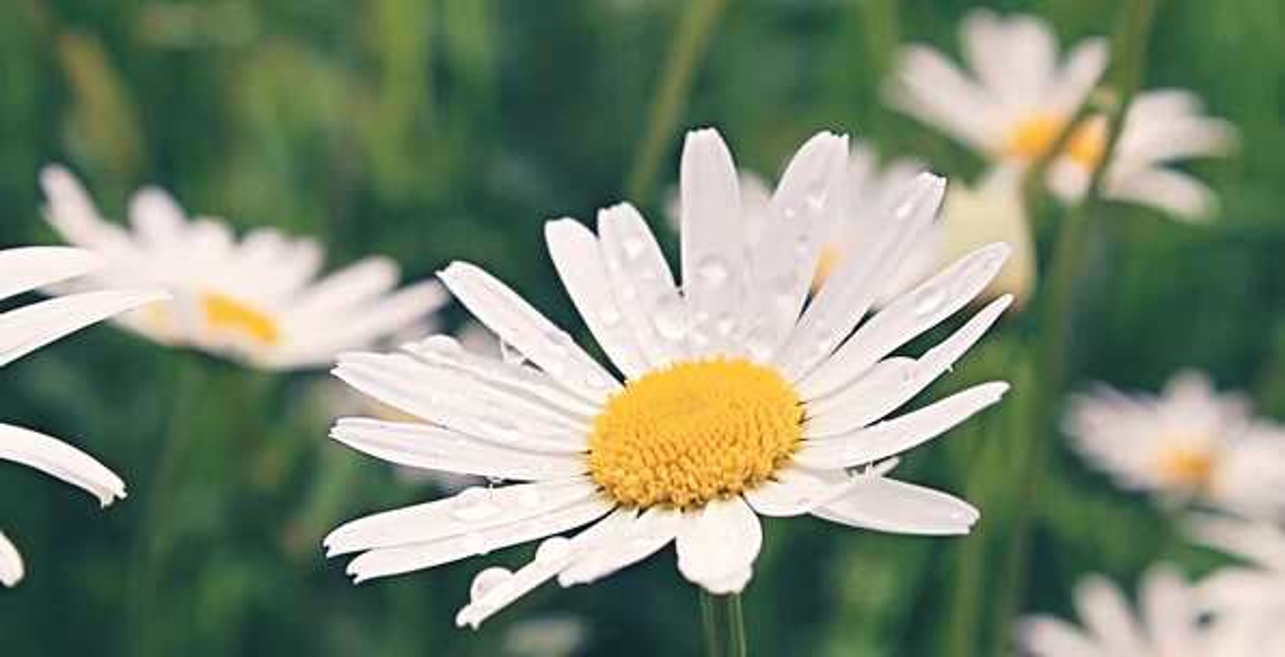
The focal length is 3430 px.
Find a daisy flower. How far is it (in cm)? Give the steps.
Location: (681, 396)
Opposite edges: (331, 539), (1005, 299)
Size in the image = √((1005 − 331)² + (539 − 299)²) = 715 px
Real size ≈ 5.2 cm
Depth = focal length × real size ÷ size in the image = 3430 × 5.2 ÷ 715 = 24.9 cm
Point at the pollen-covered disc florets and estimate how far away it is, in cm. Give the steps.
Location: (694, 433)
Opposite edges: (590, 463), (800, 403)
Size in the image = √((800 − 590)² + (463 − 403)²) = 218 px
Real size ≈ 1.6 cm
Depth = focal length × real size ÷ size in the image = 3430 × 1.6 ÷ 218 = 25.2 cm
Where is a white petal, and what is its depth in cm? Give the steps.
Location: (456, 515)
Opposite edges: (325, 543), (597, 487)
Size in the image = √((597 − 325)² + (543 − 487)²) = 278 px
Real size ≈ 1.9 cm
Depth = focal length × real size ÷ size in the image = 3430 × 1.9 ÷ 278 = 23.4 cm
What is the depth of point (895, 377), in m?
0.239
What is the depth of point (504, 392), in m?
0.258
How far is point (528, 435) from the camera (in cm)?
25.2
